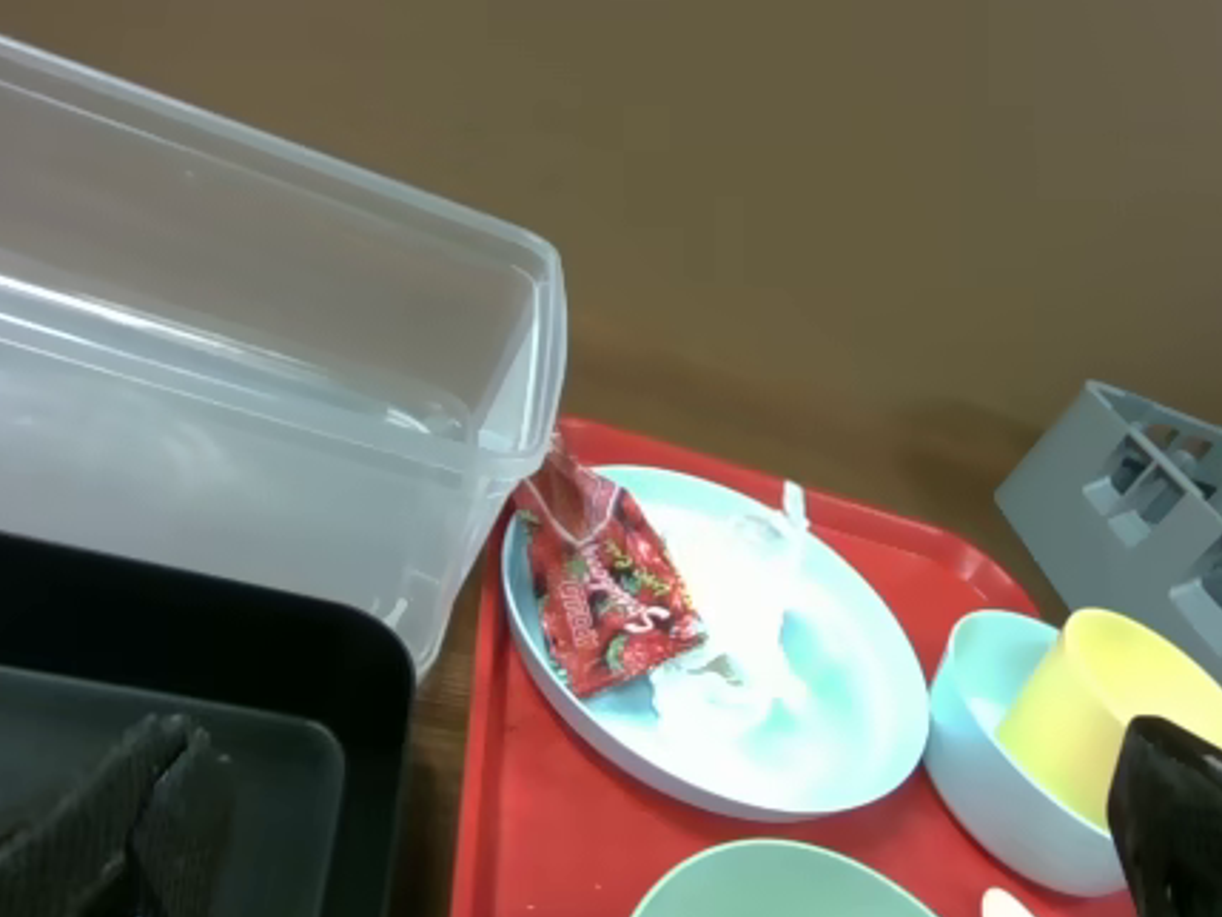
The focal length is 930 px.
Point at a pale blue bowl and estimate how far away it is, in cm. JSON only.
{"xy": [1026, 830], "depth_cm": 33.0}
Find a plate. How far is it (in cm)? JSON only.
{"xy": [818, 761], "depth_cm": 34.8}
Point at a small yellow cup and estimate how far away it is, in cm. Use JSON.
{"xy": [1115, 676], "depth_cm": 34.1}
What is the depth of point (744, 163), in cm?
58.5
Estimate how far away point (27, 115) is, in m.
0.358
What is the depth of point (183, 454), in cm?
25.1
